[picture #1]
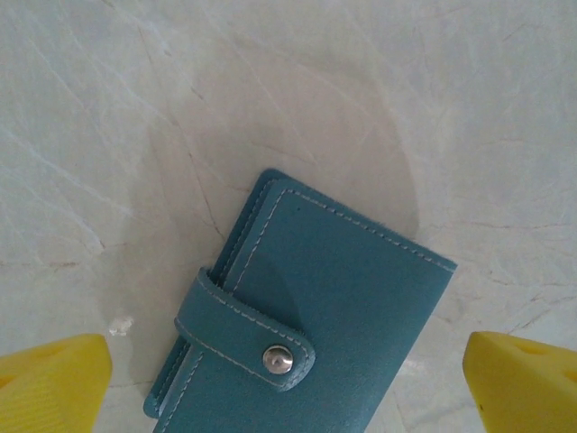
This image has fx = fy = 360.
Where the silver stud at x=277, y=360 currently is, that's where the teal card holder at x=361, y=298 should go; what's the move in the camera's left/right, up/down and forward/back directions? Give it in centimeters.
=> 2.8 left; 1.8 down; 0.5 back
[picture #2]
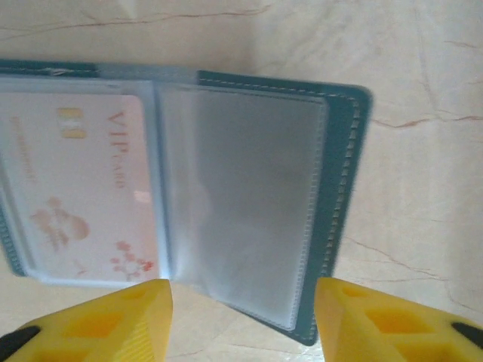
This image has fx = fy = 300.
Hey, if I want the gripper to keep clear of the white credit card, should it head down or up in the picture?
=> down
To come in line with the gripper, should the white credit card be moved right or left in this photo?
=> right
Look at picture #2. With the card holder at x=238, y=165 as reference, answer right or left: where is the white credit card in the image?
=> left
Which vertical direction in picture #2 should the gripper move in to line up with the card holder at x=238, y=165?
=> up
